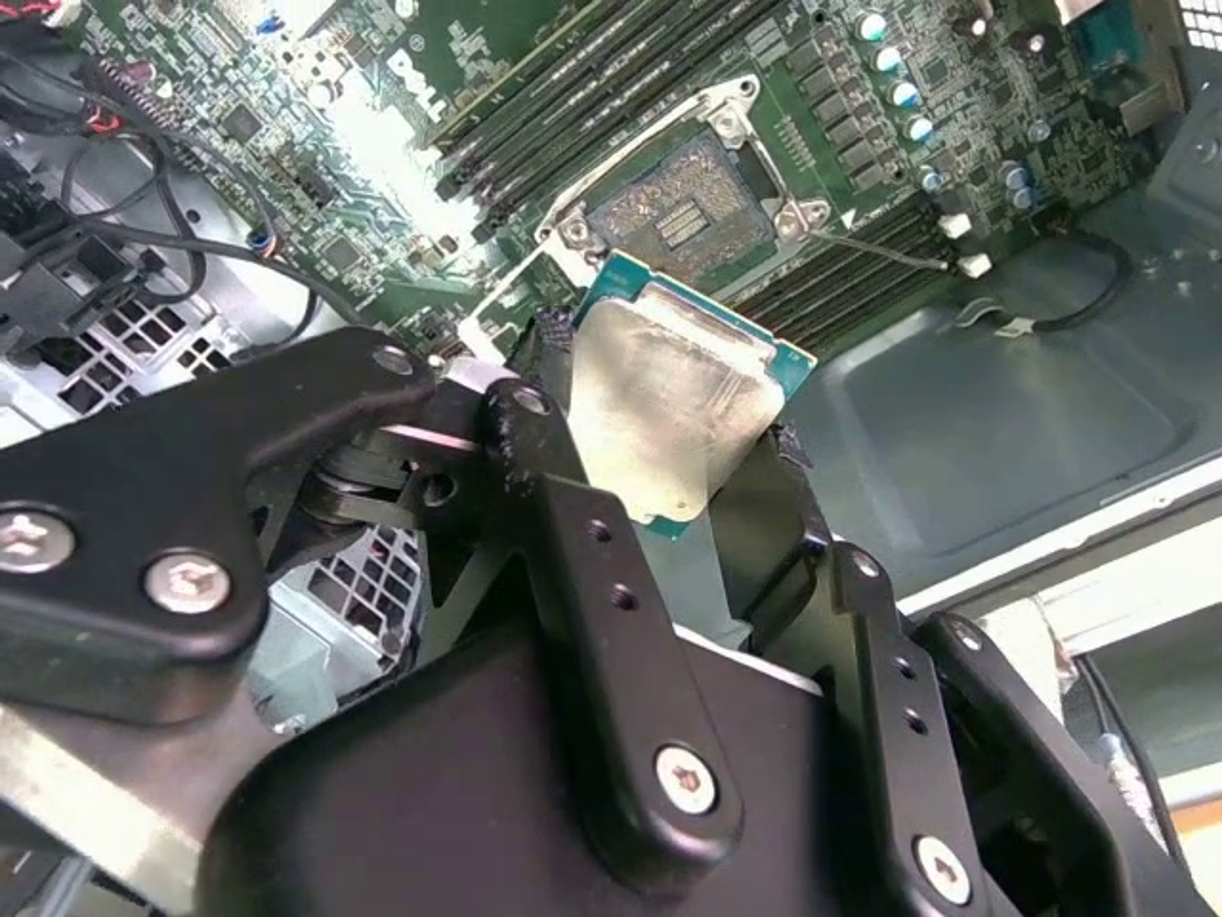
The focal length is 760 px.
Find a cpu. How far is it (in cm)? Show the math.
Pixel: (669, 392)
Edge pixels: (571, 349), (746, 451)
Span in pixels = sqrt((746 - 571)^2 + (451 - 349)^2) = 203 px
Real span: about 4.0 cm
Distance from the camera = focal length * real span / span in pixels = 760 * 4.0 / 203 = 15.0 cm
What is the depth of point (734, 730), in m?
0.079
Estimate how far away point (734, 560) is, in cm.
14.1
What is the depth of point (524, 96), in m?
0.275
